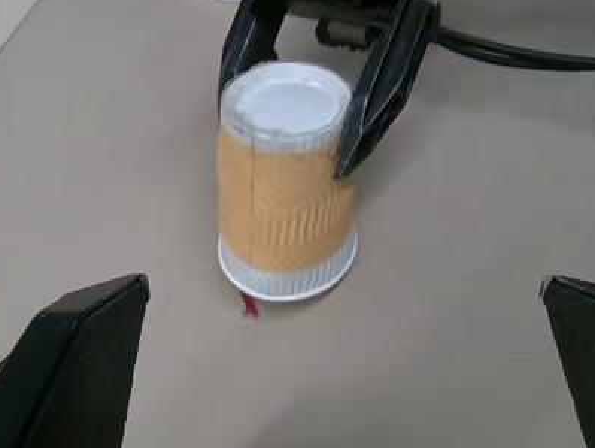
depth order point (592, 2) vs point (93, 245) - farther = Point (592, 2).
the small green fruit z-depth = Not in this picture.
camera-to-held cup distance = 23.9 cm.
